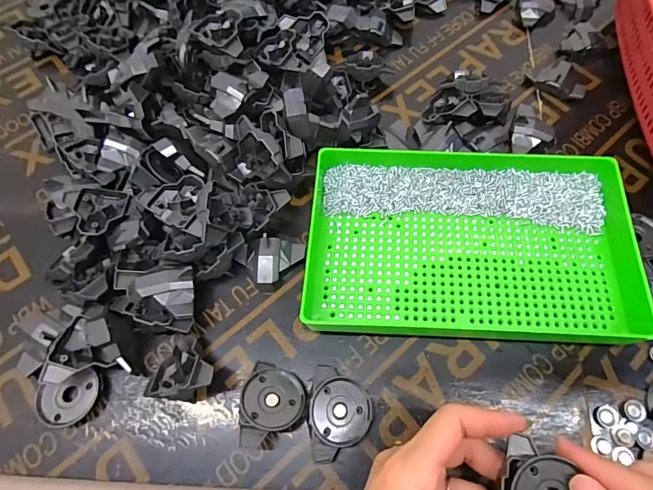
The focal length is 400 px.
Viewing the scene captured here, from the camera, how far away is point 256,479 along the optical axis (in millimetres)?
277

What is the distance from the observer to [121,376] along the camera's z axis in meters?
0.318

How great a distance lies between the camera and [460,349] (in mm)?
296

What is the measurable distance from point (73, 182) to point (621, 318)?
0.457 metres

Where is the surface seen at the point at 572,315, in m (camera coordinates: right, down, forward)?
(0.186, 0.053, 0.284)

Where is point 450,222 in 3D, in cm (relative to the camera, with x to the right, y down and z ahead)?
(10.5, -1.9, 32.5)

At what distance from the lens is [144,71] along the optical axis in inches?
14.19

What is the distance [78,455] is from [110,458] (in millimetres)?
24

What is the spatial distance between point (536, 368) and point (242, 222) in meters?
0.256

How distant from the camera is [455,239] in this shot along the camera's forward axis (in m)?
0.318

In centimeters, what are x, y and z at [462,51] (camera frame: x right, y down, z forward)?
(14.8, -20.9, 41.8)

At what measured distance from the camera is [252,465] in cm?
28.0

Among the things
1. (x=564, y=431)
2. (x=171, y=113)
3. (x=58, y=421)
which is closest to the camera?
(x=564, y=431)

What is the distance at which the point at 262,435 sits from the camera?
265mm

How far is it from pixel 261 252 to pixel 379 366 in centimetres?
12.9

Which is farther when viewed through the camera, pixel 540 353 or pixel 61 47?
pixel 61 47

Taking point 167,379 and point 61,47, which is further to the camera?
point 61,47

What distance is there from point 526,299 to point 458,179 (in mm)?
112

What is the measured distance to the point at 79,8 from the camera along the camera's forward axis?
18.17 inches

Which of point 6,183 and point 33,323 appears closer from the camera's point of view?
point 33,323

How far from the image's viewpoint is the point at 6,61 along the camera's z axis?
0.463 meters

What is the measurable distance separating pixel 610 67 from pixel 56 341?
56.6 centimetres

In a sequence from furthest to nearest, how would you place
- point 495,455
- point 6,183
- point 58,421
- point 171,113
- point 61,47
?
point 61,47 → point 6,183 → point 171,113 → point 58,421 → point 495,455
